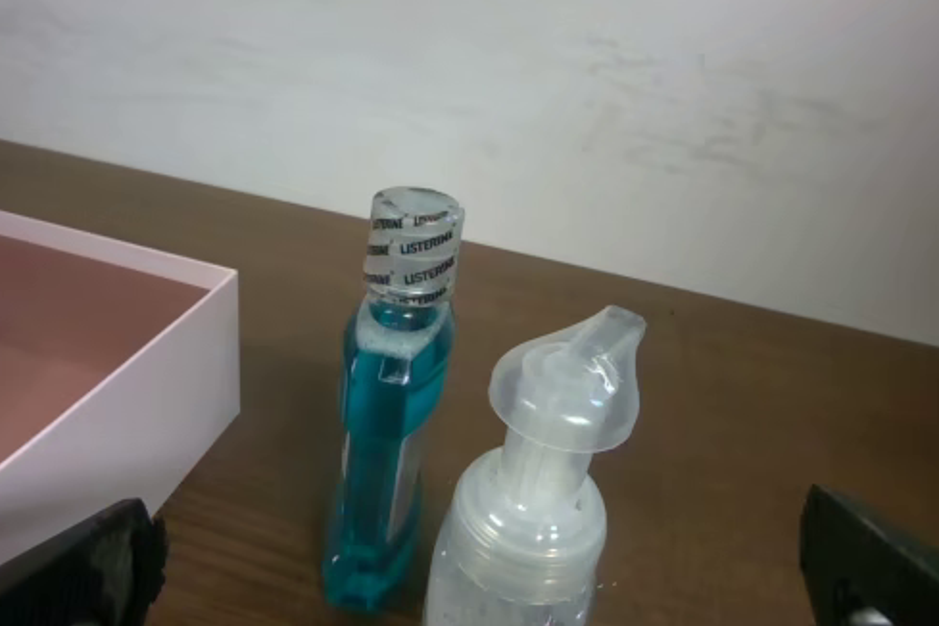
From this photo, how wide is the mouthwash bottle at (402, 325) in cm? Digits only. 3.2
